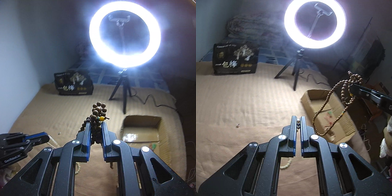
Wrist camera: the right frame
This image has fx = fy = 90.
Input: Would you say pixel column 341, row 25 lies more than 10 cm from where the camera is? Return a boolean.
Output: True
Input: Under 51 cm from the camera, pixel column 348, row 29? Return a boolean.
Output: False
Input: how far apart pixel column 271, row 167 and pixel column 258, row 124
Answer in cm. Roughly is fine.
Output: 26
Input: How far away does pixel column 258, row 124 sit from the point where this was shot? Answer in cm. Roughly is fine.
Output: 28
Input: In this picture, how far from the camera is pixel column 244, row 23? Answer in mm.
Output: 629
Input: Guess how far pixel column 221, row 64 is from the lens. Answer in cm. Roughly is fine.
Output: 31
